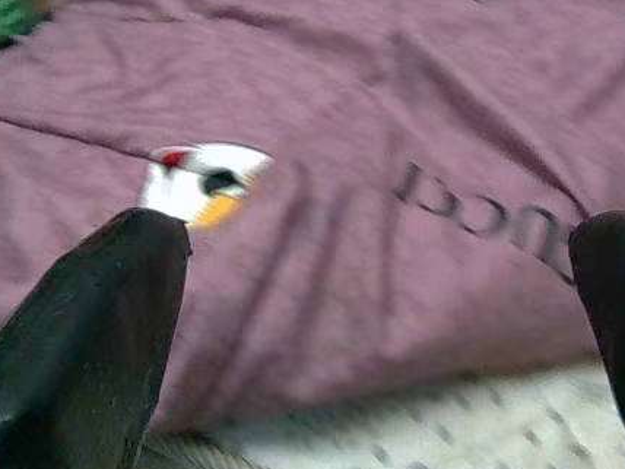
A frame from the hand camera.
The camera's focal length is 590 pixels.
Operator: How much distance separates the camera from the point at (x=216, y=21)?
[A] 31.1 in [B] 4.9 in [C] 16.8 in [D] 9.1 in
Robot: [C] 16.8 in
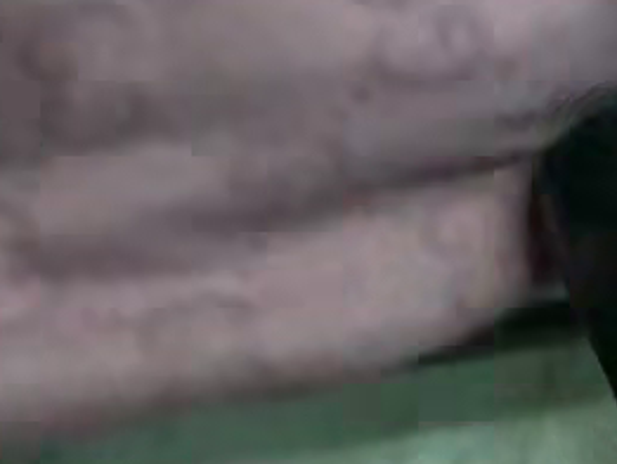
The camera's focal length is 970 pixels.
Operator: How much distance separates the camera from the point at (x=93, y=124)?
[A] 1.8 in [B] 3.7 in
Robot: [B] 3.7 in
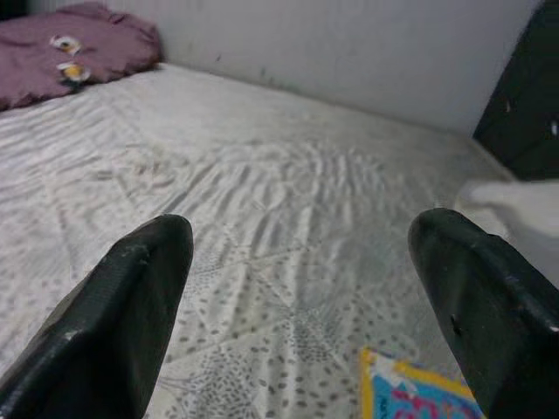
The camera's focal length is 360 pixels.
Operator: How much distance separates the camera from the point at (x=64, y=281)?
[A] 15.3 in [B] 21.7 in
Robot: [A] 15.3 in
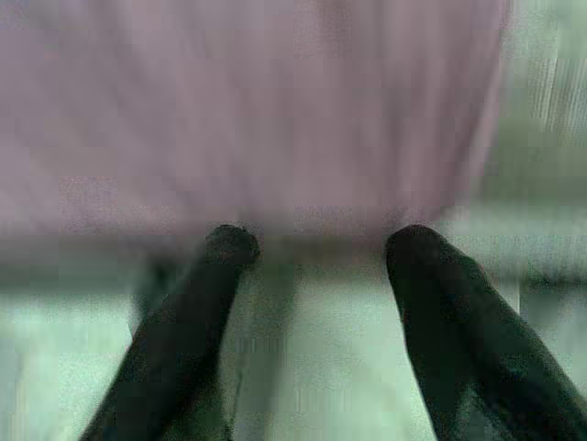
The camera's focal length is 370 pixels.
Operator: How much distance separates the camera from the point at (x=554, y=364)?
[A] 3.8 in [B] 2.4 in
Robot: [B] 2.4 in
